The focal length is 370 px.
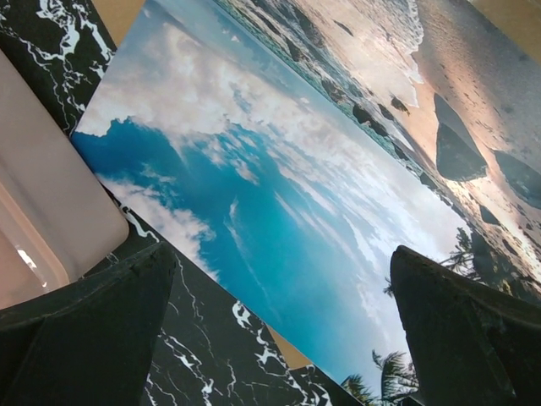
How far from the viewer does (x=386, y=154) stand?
28.2 centimetres

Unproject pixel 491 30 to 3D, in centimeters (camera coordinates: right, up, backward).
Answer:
(15.2, 11.8, -24.3)

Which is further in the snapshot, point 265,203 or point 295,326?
point 295,326

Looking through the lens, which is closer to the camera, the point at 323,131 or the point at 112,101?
the point at 323,131

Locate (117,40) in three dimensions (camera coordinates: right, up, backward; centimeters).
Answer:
(-12.6, 13.4, -30.6)

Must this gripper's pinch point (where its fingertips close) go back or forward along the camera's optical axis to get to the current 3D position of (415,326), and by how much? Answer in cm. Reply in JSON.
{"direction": "back", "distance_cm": 3.1}

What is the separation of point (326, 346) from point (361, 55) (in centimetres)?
25.5

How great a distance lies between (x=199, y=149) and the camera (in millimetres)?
316

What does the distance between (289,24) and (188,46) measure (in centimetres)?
8.2

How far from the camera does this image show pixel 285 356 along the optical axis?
357 millimetres

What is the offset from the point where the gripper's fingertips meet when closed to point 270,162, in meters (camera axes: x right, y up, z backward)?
(-0.004, 0.052, -0.156)

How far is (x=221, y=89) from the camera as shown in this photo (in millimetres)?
298

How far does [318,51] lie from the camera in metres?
0.274

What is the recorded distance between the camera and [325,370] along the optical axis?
1.139 feet

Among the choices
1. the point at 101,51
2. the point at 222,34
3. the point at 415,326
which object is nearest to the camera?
the point at 415,326

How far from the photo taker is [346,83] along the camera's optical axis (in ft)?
0.903

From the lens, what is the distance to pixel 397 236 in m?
0.297

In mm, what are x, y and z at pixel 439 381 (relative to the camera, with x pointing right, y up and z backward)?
(48, -50, -99)

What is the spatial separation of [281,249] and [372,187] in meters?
0.096

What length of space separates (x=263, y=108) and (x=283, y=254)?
12.6 centimetres

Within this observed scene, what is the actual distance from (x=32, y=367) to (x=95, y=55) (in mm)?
310

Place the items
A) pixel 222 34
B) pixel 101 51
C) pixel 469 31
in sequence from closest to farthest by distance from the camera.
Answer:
pixel 469 31
pixel 222 34
pixel 101 51

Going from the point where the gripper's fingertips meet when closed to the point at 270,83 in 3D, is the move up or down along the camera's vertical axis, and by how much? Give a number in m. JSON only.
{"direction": "up", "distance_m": 0.113}

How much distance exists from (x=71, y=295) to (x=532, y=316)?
10.5 centimetres

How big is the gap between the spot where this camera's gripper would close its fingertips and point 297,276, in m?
0.185

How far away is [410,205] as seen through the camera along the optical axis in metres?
0.288

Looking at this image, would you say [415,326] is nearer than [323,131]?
Yes
